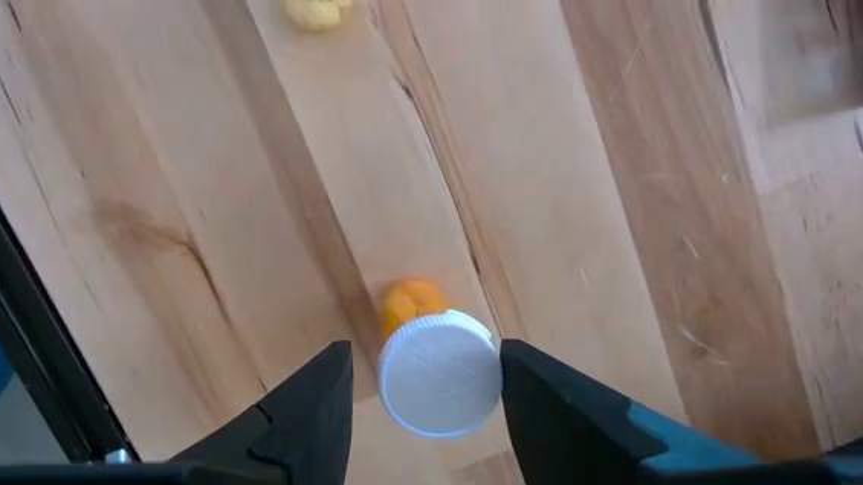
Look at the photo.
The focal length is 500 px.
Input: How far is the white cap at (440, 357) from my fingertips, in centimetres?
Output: The fingertips are 1 centimetre from the white cap at (440, 357).
